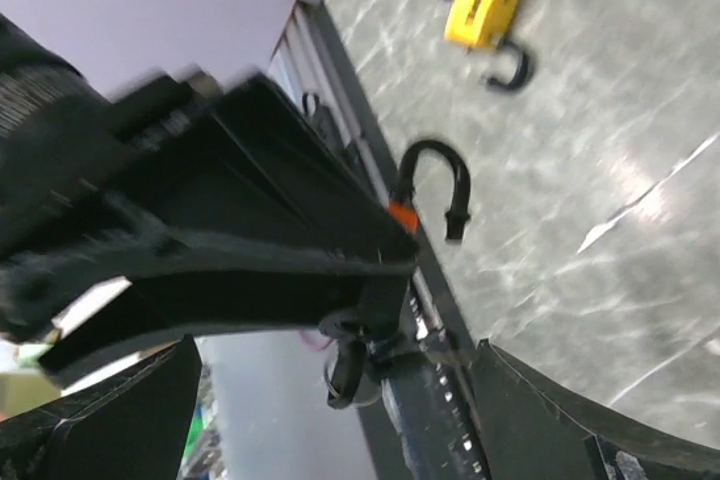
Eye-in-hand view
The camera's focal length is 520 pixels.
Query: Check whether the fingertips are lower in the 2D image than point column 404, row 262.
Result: yes
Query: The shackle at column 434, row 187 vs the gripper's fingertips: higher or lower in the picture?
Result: higher
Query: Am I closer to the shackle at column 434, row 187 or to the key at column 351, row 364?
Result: the key
